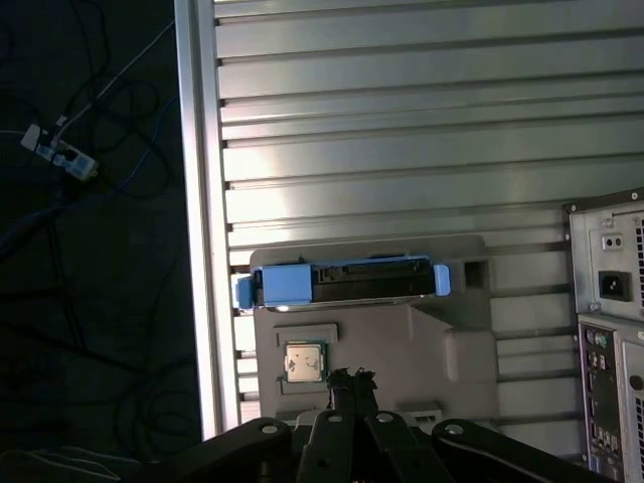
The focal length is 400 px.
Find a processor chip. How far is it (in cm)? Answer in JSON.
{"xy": [305, 357], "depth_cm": 34.9}
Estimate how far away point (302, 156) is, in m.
0.373
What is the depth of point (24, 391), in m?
1.155
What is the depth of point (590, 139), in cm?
37.2
